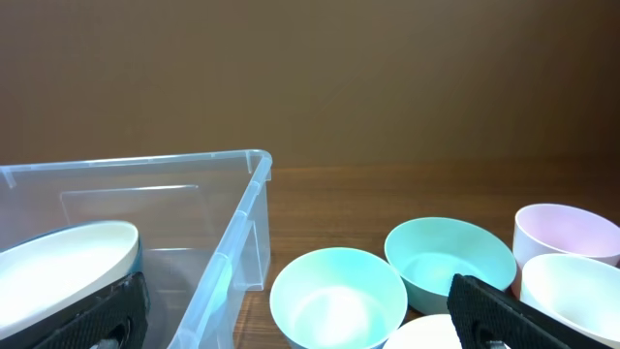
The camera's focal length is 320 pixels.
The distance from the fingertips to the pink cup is three hundred twenty-four millimetres.
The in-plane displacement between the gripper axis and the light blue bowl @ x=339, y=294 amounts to thirty-three millimetres right and one hundred seventy-nine millimetres down.
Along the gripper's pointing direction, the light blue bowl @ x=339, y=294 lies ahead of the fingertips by one hundred seventy-four millimetres.
